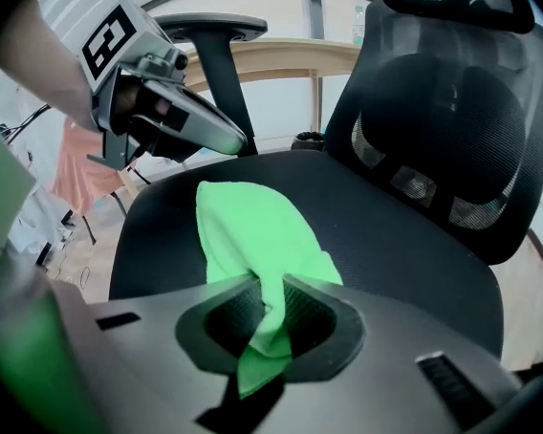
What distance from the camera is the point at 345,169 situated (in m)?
0.260

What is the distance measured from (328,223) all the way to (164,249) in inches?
7.24

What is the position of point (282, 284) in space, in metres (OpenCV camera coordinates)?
(0.008, 0.052, 0.106)

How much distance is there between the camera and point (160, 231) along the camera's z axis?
0.469 feet

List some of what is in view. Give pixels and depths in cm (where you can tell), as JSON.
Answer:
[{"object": "seat", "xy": [398, 240], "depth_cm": 14.3}, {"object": "cloth", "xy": [250, 226]}]

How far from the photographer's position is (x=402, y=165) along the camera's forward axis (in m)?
0.237

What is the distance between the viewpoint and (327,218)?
0.562ft

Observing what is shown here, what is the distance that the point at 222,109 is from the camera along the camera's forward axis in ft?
0.701

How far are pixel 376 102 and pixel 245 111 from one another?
0.862 ft

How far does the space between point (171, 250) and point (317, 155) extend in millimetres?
308

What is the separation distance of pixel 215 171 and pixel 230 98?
137 millimetres

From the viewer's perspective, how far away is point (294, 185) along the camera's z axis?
8.24 inches

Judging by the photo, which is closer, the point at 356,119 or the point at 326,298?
the point at 326,298

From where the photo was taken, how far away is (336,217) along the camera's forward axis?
172 millimetres

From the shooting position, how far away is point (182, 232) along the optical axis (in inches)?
5.69

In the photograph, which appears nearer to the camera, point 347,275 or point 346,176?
point 347,275

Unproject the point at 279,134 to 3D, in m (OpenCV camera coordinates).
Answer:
(0.092, -0.942, 1.489)

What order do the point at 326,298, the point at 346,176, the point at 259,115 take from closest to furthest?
the point at 326,298 < the point at 346,176 < the point at 259,115
